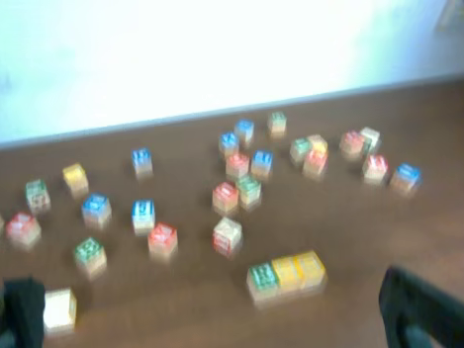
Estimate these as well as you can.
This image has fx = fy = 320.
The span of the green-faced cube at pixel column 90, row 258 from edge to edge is 49 mm.
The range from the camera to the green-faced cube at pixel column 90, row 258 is 415 mm.
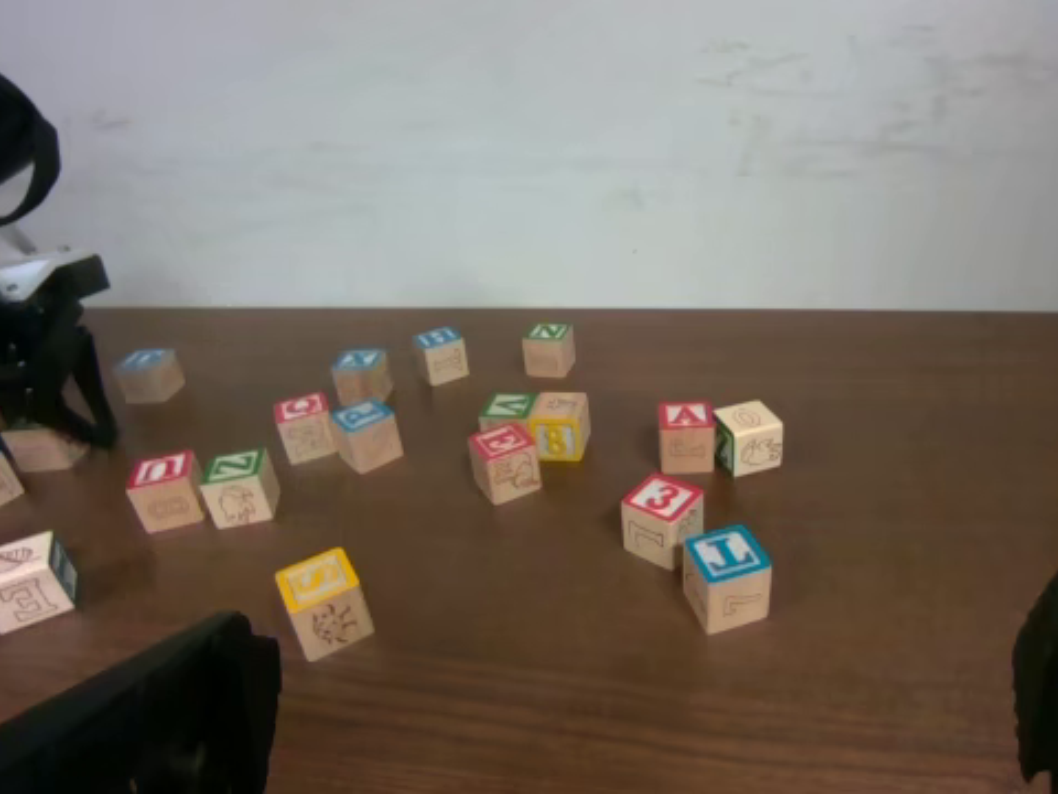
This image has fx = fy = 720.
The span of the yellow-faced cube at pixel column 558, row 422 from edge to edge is 35 mm.
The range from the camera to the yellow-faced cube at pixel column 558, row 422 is 419 mm.
